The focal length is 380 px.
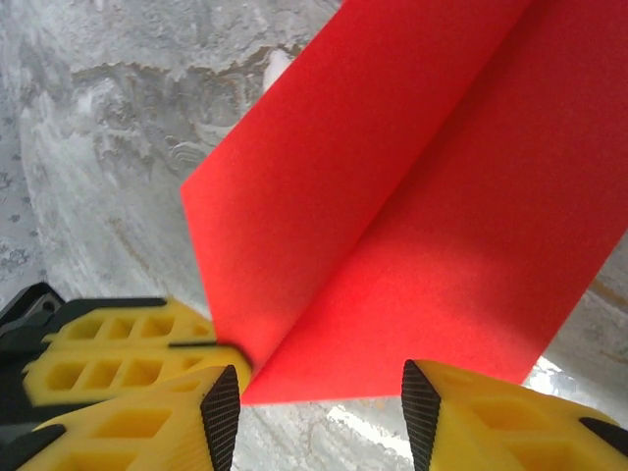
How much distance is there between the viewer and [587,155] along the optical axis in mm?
82

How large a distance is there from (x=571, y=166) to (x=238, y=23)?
0.132 m

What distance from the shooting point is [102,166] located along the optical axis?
296 mm

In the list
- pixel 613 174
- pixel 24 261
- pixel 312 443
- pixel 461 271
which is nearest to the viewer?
pixel 613 174

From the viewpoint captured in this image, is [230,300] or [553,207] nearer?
[553,207]

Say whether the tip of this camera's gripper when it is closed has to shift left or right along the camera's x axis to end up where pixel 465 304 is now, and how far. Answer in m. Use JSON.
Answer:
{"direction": "right", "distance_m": 0.041}

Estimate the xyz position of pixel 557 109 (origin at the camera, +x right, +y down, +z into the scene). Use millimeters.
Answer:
(54, -28, 84)

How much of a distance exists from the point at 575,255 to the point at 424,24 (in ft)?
0.219

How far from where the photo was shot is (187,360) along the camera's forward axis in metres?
0.120

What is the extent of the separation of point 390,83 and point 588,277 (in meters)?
0.068

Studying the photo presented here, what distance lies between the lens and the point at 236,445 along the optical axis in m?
0.232

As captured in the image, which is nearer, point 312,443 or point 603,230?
point 603,230

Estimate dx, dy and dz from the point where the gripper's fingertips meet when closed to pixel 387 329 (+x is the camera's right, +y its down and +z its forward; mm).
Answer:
(22, -5, 30)

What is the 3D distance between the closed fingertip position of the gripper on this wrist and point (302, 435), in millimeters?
106

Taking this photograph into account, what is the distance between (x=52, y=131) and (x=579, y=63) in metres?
0.438

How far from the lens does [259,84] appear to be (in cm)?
15.2

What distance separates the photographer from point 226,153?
117 millimetres

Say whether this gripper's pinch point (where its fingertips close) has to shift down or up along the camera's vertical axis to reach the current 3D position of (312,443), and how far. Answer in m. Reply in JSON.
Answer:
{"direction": "down", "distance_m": 0.061}

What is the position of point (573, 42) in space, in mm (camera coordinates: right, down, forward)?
(54, -41, 80)

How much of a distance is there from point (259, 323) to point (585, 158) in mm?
99

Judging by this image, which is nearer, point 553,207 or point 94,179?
point 553,207

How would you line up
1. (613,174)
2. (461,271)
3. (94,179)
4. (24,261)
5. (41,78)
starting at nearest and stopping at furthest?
(613,174), (461,271), (94,179), (41,78), (24,261)

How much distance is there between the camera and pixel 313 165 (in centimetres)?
11.3

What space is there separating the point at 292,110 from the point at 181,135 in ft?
0.371

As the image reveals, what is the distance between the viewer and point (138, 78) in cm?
22.4

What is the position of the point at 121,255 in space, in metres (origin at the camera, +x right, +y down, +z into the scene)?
(-0.156, 0.016, 0.307)

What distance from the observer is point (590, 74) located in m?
0.079
